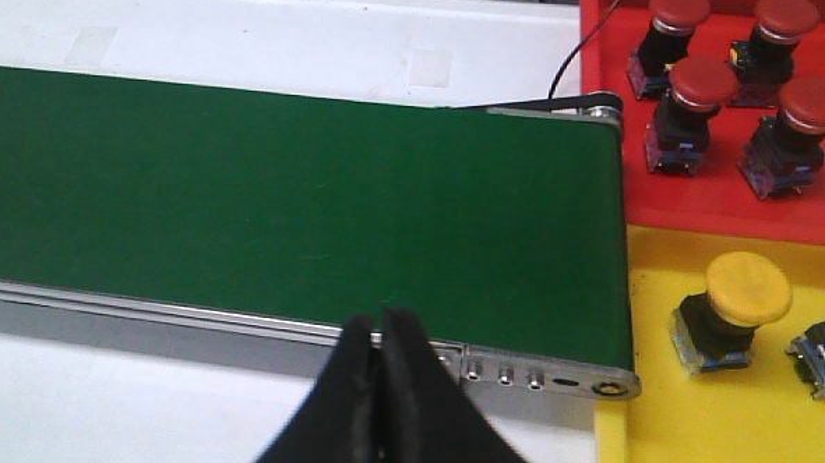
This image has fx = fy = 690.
The fingertips would come level with the red tray at (x=715, y=201) after a forward move of 12 in.
Along where the gripper points, the separation between its tips and the yellow button at (x=748, y=292) is 7 in.
The end effector reaches the yellow tray at (x=721, y=449) with its fingertips after moving 7 in to the right, 7 in down and 7 in forward.
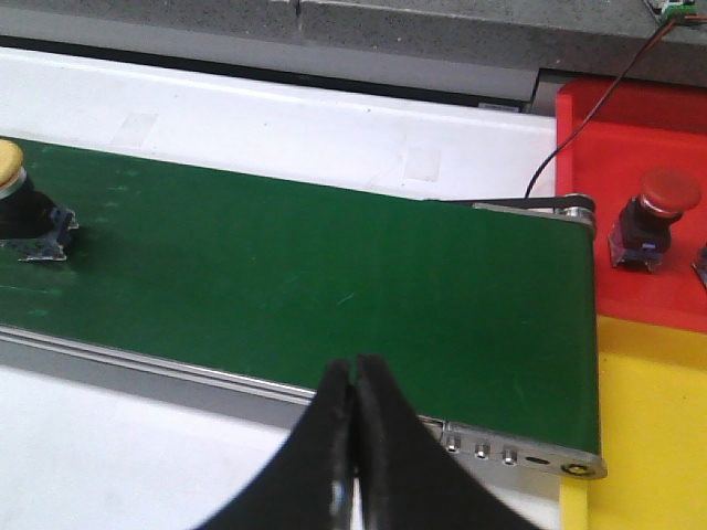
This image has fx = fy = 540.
The fingertips would come level with the red button after a forward move of 10 in.
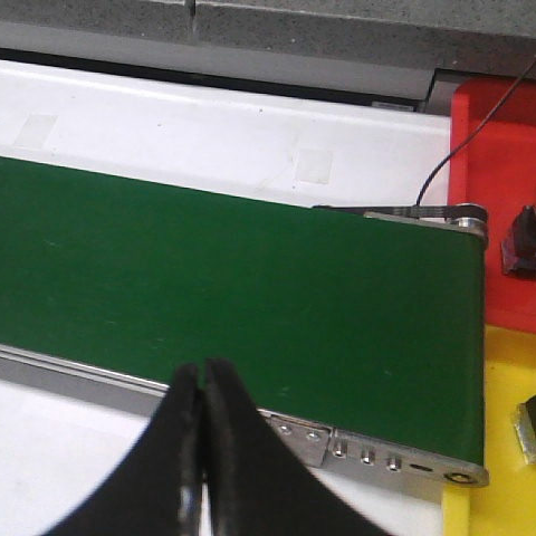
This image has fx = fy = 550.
The fingertips would come level with the yellow tray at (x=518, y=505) after a forward move of 6 in.
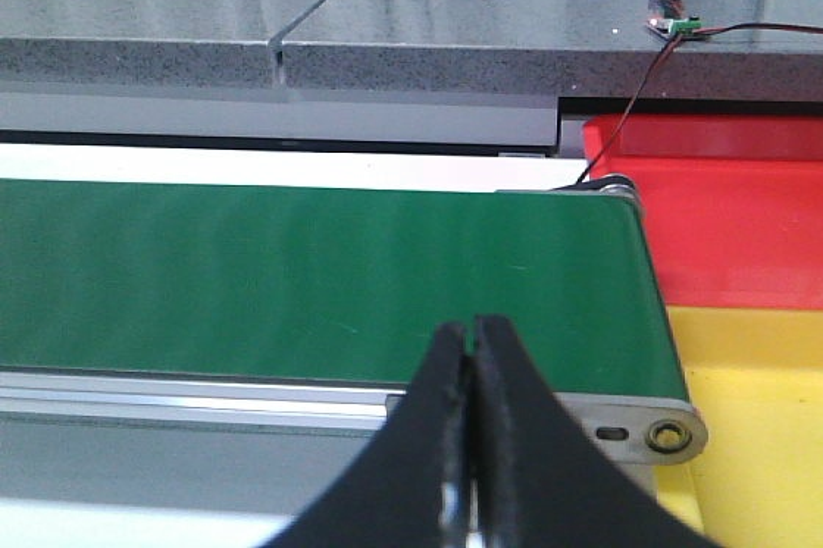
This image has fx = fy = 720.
The fingertips would come level with the yellow tray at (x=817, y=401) after a forward move of 8 in.
